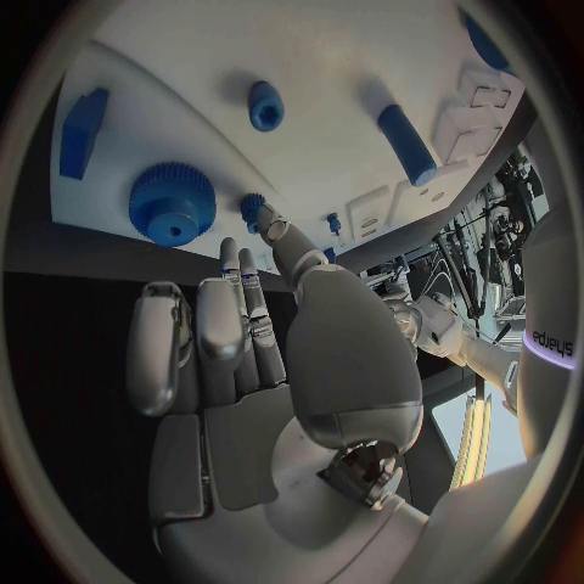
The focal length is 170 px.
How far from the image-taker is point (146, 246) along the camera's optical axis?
0.422ft

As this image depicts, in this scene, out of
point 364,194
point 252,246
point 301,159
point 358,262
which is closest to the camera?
point 301,159

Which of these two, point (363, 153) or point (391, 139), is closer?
point (391, 139)

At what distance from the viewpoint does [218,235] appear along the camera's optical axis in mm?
152

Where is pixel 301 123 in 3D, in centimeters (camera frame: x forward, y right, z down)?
(6.8, 0.7, -7.0)

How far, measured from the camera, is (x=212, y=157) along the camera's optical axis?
3.08 inches

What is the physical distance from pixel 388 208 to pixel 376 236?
10.9cm

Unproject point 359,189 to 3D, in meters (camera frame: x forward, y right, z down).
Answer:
(0.144, 0.073, -0.083)

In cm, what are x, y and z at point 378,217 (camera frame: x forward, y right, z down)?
(19.5, 12.5, -8.1)

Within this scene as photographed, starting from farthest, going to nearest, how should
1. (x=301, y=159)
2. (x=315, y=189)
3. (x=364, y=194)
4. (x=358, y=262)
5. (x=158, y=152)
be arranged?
(x=358, y=262) > (x=364, y=194) > (x=315, y=189) > (x=301, y=159) > (x=158, y=152)

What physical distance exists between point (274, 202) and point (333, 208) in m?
0.07

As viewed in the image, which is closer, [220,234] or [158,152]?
[158,152]

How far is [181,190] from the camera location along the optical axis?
0.08 m

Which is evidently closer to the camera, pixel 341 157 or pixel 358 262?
pixel 341 157

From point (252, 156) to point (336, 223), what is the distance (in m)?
0.13

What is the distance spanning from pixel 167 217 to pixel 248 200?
6.0 centimetres

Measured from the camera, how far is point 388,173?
0.419 feet

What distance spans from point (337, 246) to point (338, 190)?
0.15 m

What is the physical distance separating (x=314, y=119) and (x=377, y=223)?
188 millimetres

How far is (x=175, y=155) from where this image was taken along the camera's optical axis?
0.07 m

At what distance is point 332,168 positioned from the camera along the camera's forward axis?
0.11 meters

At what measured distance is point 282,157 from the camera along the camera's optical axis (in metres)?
0.09

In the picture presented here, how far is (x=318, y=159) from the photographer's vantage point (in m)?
0.10
